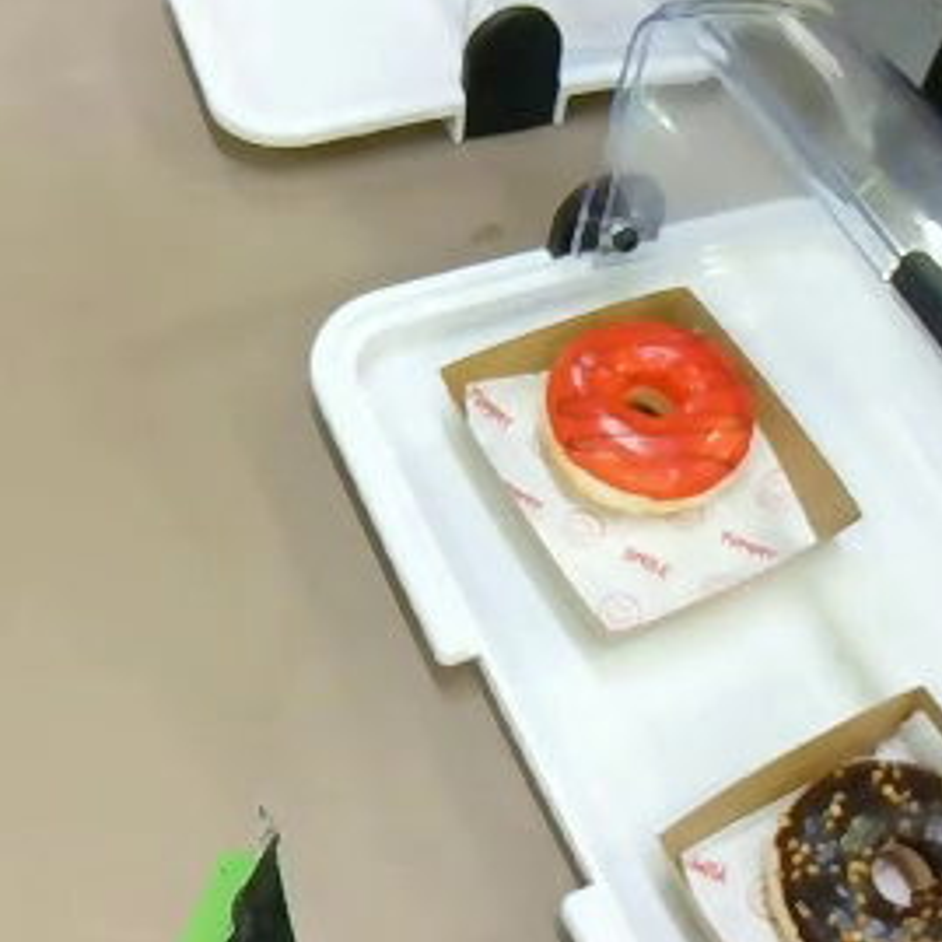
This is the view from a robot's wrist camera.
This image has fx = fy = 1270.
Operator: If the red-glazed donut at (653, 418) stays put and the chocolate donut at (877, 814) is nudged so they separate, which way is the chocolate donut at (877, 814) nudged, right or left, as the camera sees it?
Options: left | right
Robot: right
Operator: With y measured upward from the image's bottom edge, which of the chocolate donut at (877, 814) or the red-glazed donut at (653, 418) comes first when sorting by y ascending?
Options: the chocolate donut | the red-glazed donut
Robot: the chocolate donut
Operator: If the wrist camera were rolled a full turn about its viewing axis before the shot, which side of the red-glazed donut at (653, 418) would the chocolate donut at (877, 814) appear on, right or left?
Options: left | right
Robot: right
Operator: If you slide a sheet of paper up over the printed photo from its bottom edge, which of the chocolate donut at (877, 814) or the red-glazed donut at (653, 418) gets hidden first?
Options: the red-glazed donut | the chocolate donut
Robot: the chocolate donut
